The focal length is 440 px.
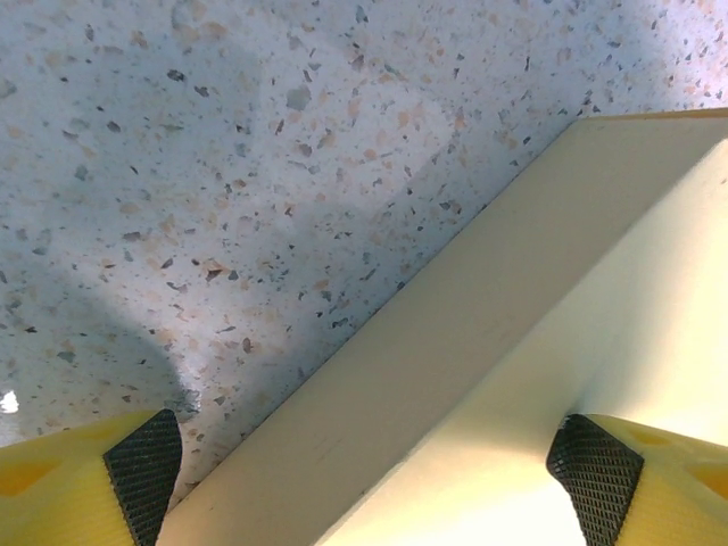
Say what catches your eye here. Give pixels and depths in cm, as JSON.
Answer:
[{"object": "table", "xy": [228, 171], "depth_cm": 8.7}]

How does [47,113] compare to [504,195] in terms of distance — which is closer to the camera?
[47,113]

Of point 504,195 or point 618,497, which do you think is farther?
point 504,195

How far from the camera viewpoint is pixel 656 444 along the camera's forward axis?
0.240 ft

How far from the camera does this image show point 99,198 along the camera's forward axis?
0.08m

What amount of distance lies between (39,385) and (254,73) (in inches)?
2.92

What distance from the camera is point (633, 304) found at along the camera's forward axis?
77 millimetres

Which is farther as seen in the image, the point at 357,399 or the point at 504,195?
the point at 504,195

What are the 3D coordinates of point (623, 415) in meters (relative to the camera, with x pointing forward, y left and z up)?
(0.091, -0.054, -0.030)

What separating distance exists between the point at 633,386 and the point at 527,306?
1.32 inches

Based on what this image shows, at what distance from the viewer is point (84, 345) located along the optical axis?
88 millimetres

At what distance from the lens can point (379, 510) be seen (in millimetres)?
71

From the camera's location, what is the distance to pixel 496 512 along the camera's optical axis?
0.284 feet

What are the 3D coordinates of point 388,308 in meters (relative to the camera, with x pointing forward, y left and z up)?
(0.105, -0.006, -0.009)

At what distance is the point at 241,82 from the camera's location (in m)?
0.08

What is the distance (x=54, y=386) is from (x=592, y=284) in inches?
4.05

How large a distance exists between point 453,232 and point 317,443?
5.9cm

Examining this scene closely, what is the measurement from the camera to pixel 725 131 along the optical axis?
7.6cm
